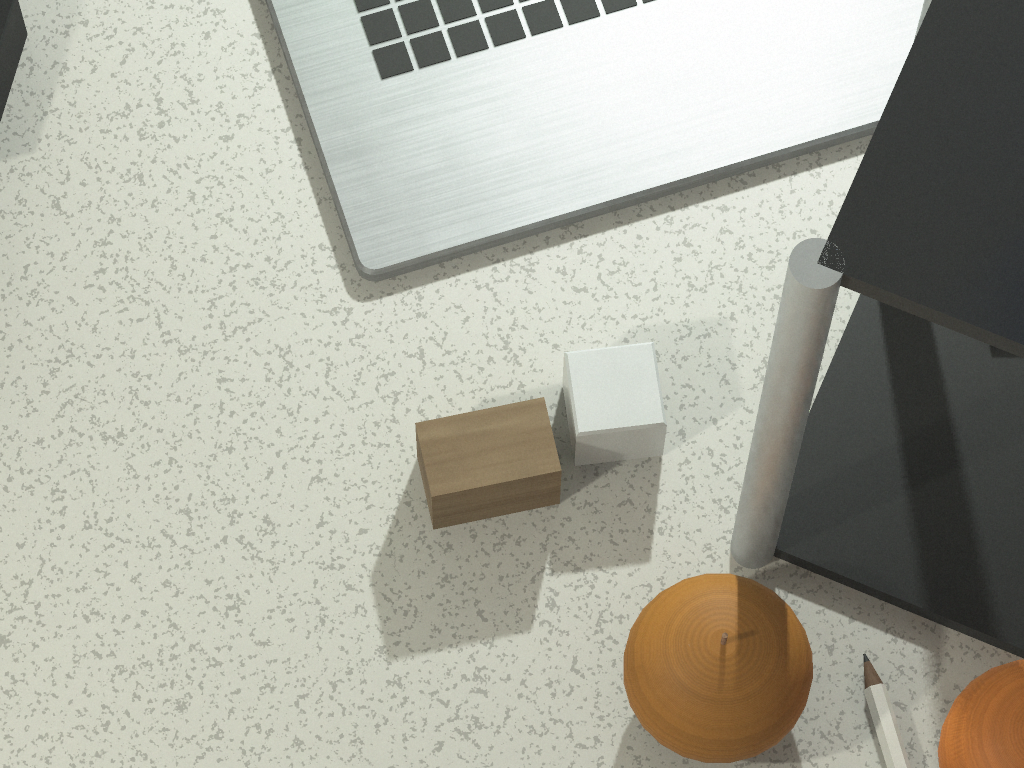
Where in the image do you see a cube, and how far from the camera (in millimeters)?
(614, 403), 1518 millimeters

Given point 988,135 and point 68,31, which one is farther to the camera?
point 68,31

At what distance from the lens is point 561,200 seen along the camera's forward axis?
1.588 m

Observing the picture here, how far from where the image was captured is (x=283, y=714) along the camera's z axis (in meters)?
1.507

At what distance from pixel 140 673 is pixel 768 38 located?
431mm

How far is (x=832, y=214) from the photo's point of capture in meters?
1.599

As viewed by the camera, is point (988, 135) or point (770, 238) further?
point (770, 238)

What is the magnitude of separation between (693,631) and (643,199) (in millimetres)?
247

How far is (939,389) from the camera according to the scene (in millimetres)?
1554

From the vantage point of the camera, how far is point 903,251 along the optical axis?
4.055 ft

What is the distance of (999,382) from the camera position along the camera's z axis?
1.556 m

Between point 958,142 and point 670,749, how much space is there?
0.344m

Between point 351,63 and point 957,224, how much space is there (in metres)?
0.456

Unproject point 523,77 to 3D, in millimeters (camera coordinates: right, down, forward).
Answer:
(6, -148, 1612)

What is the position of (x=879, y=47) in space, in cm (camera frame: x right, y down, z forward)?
(17.8, -16.3, 161.9)

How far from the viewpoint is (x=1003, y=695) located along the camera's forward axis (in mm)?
1438

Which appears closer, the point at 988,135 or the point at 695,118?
the point at 988,135

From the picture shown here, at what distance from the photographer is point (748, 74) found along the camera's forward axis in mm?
1613
